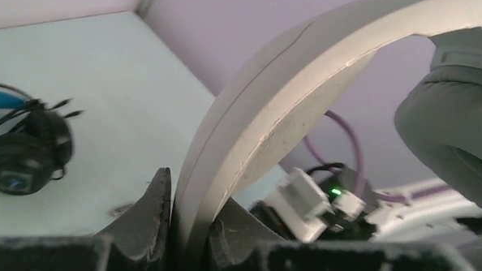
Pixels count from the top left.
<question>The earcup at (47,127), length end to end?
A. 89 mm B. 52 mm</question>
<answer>A</answer>
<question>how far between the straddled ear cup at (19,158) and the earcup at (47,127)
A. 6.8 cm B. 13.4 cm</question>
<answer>A</answer>
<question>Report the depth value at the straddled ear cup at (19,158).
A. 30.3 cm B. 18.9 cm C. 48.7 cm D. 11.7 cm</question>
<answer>C</answer>
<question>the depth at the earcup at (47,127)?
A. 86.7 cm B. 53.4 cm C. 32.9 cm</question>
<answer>B</answer>
